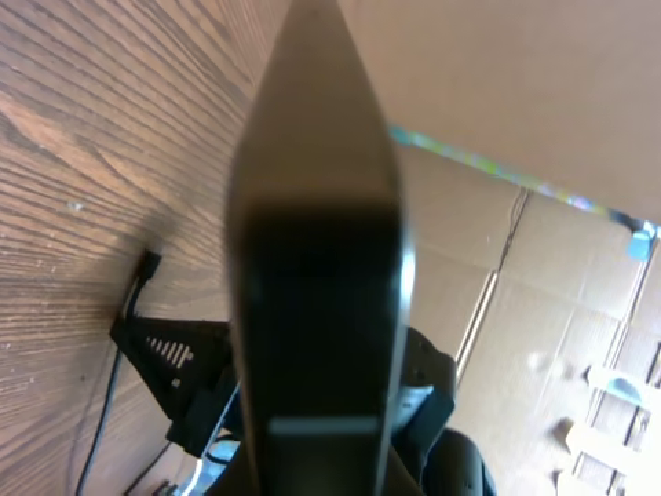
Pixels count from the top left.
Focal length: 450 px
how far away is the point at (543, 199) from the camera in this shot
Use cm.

It's 104.8 centimeters away.

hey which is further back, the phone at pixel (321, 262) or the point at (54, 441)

The point at (54, 441).

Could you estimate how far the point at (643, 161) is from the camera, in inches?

Somewhere near 30.0 inches.

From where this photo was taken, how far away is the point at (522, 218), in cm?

Looks like 104.8 centimeters.

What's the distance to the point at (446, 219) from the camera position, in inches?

Close to 41.7 inches.

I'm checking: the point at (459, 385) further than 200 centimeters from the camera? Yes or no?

No.

